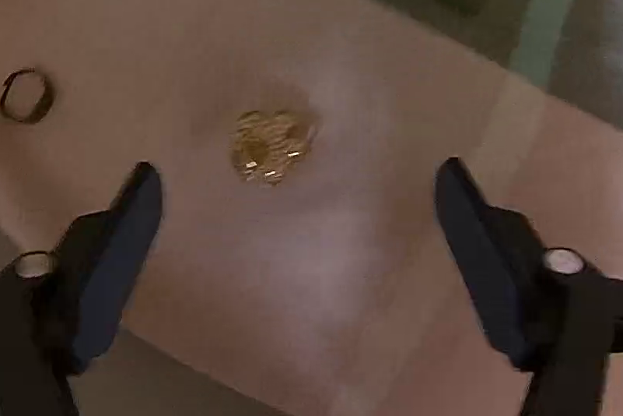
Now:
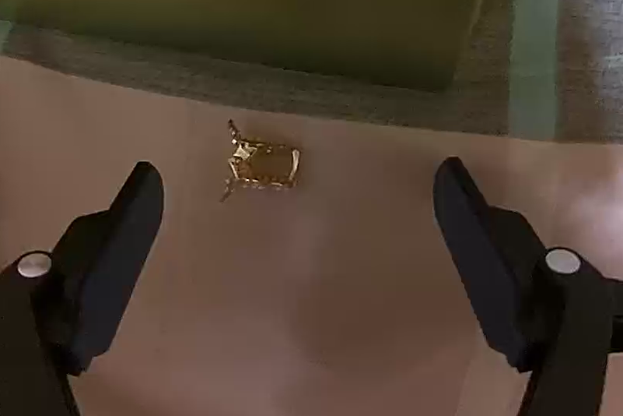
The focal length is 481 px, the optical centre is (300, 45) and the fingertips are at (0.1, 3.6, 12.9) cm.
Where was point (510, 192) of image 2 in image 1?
[496, 114]
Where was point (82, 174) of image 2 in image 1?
out of view
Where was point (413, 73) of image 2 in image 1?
out of view
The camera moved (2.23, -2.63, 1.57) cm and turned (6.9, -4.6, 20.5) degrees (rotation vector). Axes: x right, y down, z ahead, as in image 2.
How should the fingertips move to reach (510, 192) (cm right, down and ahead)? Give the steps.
In image 1: (496, 114)
Lens distortion: too large to triangulate
Estimated depth: about 11.9 cm
Right of the camera: about 5.8 cm
Down from the camera: about 4.1 cm
Offset = (right, down, depth) - fingertips = (5.8, 4.1, 11.9) - (0.1, 3.6, 12.9) = (5.7, 0.5, -1.0) cm
Between the fingers? no
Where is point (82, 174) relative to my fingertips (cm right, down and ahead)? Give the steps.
In image 1: out of view, so can't triangulate
Estimated depth: about 15.0 cm
Right of the camera: about -7.6 cm
Down from the camera: about 4.5 cm
Offset = (right, down, depth) - fingertips = (-7.6, 4.5, 15.0) - (0.1, 3.6, 12.9) = (-7.7, 0.9, 2.1) cm
Between the fingers? no
